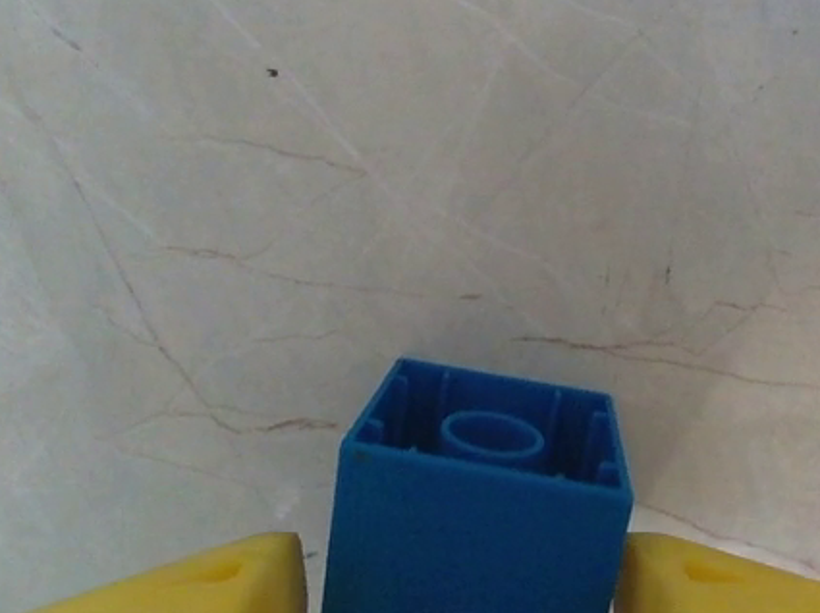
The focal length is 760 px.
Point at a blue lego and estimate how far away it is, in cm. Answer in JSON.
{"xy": [479, 515], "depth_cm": 8.1}
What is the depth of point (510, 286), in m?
0.11
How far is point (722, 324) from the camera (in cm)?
10.5
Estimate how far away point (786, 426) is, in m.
0.11
